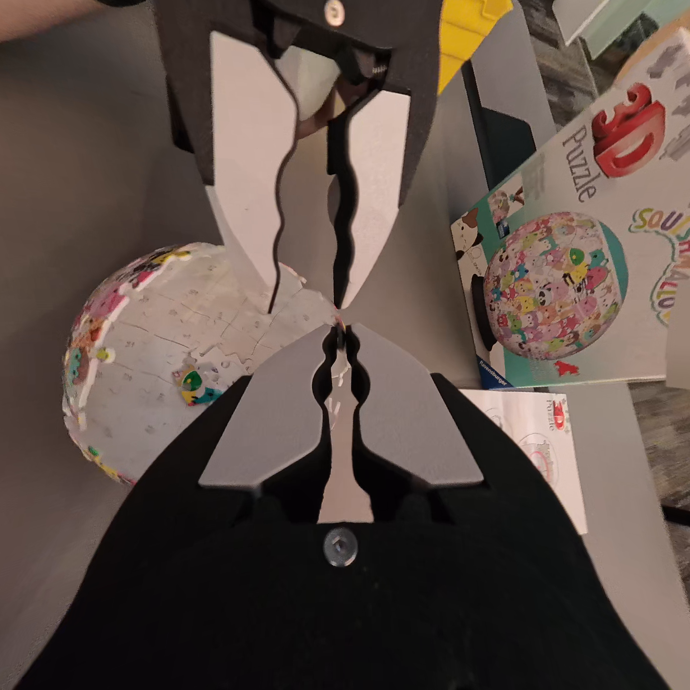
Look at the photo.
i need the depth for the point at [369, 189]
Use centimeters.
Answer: 12.4
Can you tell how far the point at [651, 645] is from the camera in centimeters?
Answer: 31.6
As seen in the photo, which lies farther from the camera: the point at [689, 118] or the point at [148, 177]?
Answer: point at [148, 177]
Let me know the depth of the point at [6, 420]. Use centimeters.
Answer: 17.4
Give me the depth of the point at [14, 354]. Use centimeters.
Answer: 18.1
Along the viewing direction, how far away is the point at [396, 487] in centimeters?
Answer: 6.7
